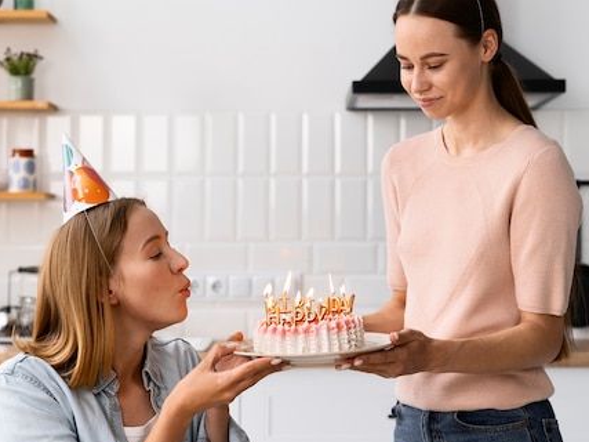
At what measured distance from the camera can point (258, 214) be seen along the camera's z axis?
407cm

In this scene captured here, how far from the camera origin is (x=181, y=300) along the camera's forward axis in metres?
1.85

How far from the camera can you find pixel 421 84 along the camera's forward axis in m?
1.94

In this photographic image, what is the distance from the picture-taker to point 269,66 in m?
4.08

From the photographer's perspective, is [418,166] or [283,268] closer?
[418,166]

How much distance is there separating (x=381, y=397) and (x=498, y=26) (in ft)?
5.53

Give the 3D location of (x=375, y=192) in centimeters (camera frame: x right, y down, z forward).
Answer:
(27, -9, 407)

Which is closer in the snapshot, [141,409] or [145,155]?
[141,409]

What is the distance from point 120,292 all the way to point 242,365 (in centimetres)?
29

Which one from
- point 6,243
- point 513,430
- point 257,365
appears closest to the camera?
point 257,365

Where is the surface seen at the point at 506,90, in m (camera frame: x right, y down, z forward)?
(0.35, -0.22, 2.04)

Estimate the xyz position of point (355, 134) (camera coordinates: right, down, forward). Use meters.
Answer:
(0.20, -0.29, 4.08)

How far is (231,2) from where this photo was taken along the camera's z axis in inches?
161

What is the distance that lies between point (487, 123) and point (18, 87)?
231 centimetres

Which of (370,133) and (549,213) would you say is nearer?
(549,213)

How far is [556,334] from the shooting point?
1.91m

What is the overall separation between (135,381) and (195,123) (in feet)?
7.37

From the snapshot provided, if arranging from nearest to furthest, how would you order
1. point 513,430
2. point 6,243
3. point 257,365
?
point 257,365, point 513,430, point 6,243

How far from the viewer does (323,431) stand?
345 cm

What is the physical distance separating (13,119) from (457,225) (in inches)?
96.7

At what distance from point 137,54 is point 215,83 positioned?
0.28 m

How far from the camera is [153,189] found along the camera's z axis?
4073 mm

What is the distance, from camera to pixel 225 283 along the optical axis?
404cm
